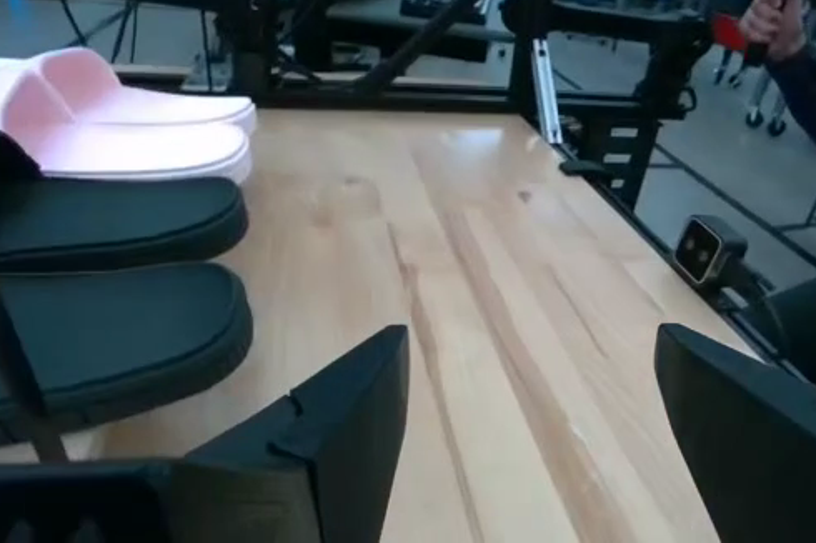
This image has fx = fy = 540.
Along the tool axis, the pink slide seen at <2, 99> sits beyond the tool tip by 24.3 centimeters.
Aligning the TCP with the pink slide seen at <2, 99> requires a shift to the left.
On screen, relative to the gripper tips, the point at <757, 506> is lower.
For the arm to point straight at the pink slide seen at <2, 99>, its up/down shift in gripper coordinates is 3.0 centimeters up.
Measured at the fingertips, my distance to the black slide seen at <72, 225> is 29.1 centimeters.
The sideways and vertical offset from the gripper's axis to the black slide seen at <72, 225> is 23.0 centimeters left and 3.1 centimeters down.
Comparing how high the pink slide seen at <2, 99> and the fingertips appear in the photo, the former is higher.
